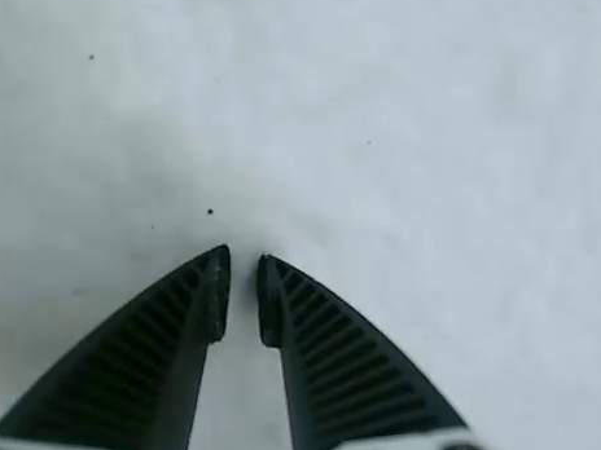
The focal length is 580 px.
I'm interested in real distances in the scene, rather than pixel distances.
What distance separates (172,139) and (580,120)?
3.61 inches

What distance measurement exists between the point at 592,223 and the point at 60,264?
12.5 cm

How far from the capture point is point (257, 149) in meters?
0.131

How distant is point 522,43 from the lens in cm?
12.9

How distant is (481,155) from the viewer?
135 millimetres

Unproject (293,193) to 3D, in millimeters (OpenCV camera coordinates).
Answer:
(-2, -7, 134)

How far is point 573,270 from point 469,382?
37 millimetres

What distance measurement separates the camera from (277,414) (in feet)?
0.486

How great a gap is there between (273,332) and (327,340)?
1.8 cm

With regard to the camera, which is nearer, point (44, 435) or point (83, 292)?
point (44, 435)

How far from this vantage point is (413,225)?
5.43 inches

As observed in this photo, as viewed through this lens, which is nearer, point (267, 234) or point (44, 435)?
point (44, 435)

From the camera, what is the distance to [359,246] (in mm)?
138

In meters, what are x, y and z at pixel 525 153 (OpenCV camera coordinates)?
(0.051, -0.016, 0.135)

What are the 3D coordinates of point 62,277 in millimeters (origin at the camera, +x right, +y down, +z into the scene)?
(-56, 12, 135)

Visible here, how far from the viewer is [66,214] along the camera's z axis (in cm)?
13.2

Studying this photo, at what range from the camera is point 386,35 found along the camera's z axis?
12.7cm

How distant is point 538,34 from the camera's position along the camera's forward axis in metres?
0.129

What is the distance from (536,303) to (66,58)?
0.400 feet

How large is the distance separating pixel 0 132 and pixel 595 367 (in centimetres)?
15.1

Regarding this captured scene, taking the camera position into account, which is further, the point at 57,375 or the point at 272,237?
the point at 272,237
